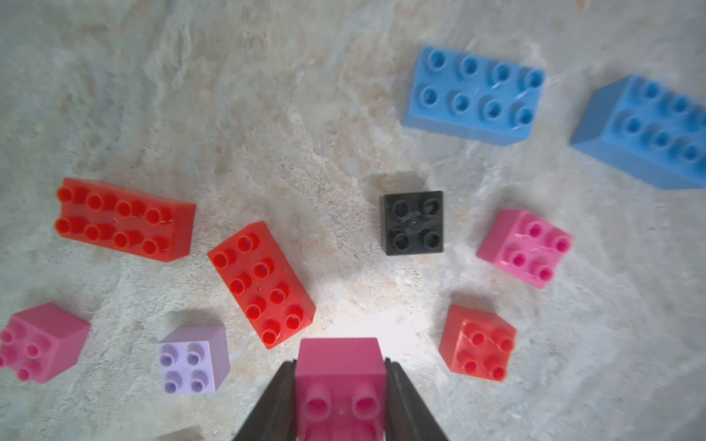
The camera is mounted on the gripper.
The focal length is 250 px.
Prompt: Which is the more distant of the red square @ (477, 344) and the dark pink square brick @ (340, 366)?
Response: The red square.

Prompt: Which is the more distant of the surface at (476, 421) and the black square @ (414, 222)?
Response: The surface at (476, 421).

Prompt: Which is the more distant of the surface at (186, 376) and the surface at (475, 94)?
Response: The surface at (186, 376).

Prompt: Depth estimate for the lilac square @ (193, 358), please. (in m) Roughly is fine.
Response: 0.14m.

Prompt: Is the surface at (67, 365) less than 0.4m out from the lens? Reply YES or NO.
Response: YES.

Prompt: How far does the camera sit from the surface at (595, 324), in m? Roughly is fine.
Response: 0.15m.

Prompt: Quick sanity check: the surface at (273, 197) more than 0.06m out from the camera? Reply YES or NO.
Response: YES.

Prompt: How far back from the lens is the surface at (323, 281), in m? Roughly is fine.
Response: 0.15m.

